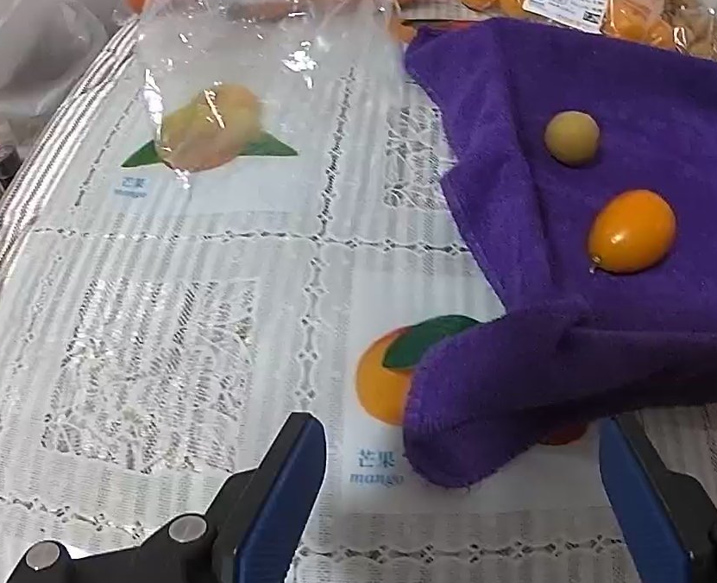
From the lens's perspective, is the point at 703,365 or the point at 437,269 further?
the point at 437,269

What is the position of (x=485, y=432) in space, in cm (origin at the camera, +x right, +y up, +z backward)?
(3.7, -4.3, -15.4)

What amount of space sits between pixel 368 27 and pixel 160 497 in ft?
0.948

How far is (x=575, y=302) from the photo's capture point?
153 millimetres

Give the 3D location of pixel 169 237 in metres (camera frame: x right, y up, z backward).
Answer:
(-0.082, 0.023, -0.219)

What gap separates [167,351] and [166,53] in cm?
15.0

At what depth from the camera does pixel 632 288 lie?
0.648 ft

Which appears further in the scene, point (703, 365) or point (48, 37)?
point (48, 37)

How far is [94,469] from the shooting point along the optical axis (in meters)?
0.162

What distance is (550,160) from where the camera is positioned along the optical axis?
0.240m

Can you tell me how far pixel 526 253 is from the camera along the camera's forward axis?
0.170 m

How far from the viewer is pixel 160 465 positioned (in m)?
0.164

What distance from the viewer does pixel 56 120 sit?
272 mm

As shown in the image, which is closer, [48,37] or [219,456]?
[219,456]

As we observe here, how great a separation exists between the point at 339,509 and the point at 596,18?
34.5cm

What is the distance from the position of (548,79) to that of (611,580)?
0.814 feet

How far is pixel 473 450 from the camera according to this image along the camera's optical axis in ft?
0.509
